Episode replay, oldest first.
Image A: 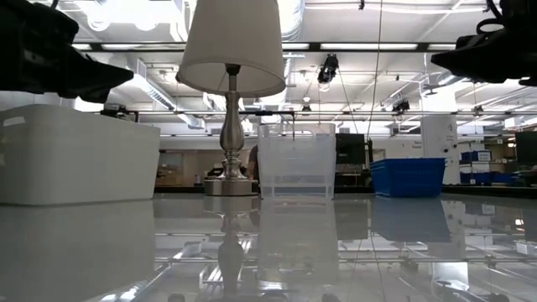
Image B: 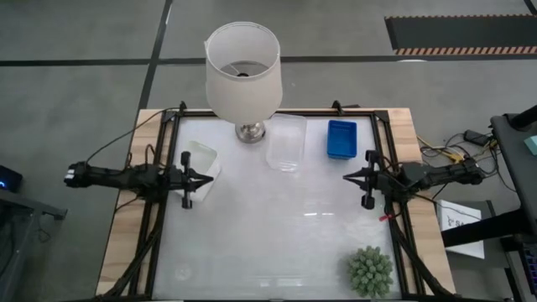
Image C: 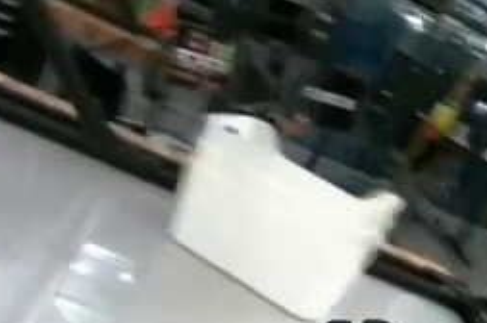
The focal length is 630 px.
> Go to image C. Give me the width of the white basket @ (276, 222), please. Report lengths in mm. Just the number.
126
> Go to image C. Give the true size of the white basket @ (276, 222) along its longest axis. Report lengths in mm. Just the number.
198
